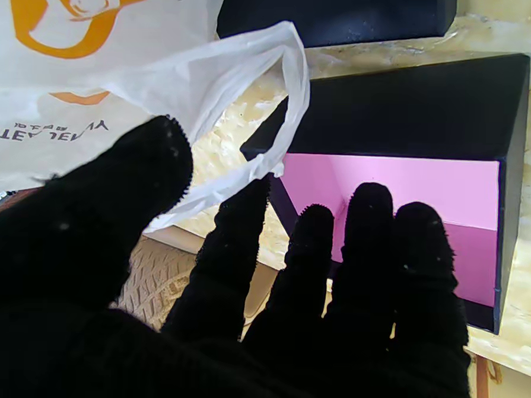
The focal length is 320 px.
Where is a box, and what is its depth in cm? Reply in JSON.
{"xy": [352, 7], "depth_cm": 15.0}
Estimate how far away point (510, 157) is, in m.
0.12
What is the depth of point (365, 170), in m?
0.26
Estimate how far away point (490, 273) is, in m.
0.20
